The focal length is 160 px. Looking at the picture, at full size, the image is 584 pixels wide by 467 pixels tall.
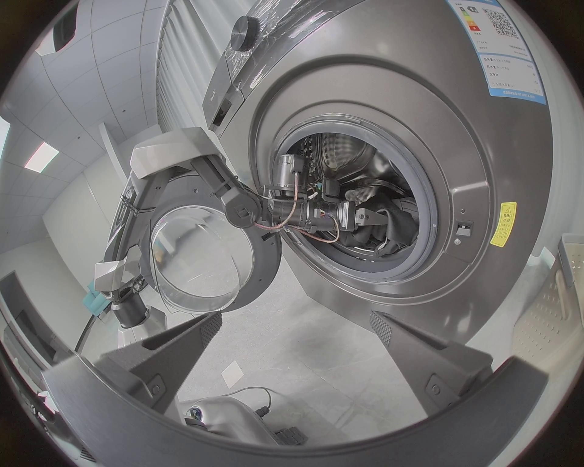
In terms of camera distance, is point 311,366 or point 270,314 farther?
point 270,314

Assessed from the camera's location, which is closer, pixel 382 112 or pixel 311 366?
pixel 382 112

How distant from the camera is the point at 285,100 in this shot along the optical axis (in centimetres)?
18.7

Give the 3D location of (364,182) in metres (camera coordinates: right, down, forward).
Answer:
(0.240, -0.171, 0.484)

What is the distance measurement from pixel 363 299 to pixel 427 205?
0.984ft

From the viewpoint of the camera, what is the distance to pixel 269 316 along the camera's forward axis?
27.71 inches

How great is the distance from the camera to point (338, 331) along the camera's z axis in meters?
0.517

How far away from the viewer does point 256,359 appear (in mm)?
532

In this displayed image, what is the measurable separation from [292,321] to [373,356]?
35.8 cm

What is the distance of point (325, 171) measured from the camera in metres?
0.580

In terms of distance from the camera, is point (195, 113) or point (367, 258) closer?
point (367, 258)

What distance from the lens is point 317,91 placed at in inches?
5.95

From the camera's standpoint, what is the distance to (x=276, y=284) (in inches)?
34.59

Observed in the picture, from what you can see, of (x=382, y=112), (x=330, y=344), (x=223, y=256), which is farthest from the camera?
(x=330, y=344)

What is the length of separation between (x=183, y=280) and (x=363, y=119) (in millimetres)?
556

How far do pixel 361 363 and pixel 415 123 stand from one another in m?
0.599

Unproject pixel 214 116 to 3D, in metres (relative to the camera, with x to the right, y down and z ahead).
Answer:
(-0.185, -0.279, 0.299)

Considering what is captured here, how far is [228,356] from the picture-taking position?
0.581 metres

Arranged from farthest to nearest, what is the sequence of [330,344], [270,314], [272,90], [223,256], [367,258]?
[270,314] → [330,344] → [223,256] → [367,258] → [272,90]

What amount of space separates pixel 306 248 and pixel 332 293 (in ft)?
0.602

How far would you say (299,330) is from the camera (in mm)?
583

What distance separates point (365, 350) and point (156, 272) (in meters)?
0.701

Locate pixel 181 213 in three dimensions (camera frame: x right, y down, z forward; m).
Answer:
(-0.274, -0.049, 0.340)
